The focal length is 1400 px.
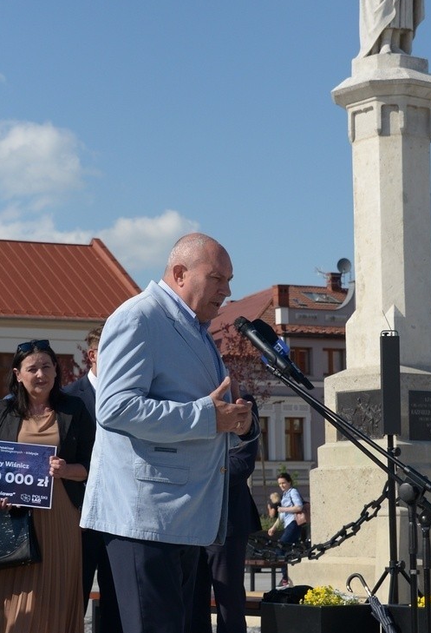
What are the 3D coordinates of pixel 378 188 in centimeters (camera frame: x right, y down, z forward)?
(155, -121, 1331)

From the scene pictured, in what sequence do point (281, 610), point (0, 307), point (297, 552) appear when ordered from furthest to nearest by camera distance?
point (0, 307), point (297, 552), point (281, 610)

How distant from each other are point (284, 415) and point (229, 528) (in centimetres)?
6186

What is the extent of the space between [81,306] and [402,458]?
45135mm

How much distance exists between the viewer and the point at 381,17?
543 inches

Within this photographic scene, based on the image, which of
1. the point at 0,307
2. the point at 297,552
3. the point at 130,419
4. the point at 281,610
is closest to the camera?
the point at 130,419

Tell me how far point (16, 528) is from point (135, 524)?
2.29m

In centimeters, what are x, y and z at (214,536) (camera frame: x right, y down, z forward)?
(0, 78, 498)

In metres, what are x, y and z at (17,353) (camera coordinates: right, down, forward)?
(-1.04, 0.20, 7.34)

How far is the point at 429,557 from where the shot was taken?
469 cm

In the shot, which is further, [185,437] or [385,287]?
[385,287]

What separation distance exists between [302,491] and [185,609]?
62140 millimetres

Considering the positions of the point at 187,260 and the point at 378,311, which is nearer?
the point at 187,260

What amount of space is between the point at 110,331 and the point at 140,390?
9.8 inches

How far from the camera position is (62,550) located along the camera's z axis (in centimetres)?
713

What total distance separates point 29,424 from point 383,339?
239 cm

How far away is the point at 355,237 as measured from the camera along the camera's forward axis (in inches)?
533

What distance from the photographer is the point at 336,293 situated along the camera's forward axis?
7393 centimetres

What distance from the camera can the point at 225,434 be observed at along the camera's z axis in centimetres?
502

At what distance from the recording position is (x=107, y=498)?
4979 mm

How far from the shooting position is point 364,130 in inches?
532

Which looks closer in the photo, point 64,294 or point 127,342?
point 127,342

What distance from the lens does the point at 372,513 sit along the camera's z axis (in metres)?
10.5
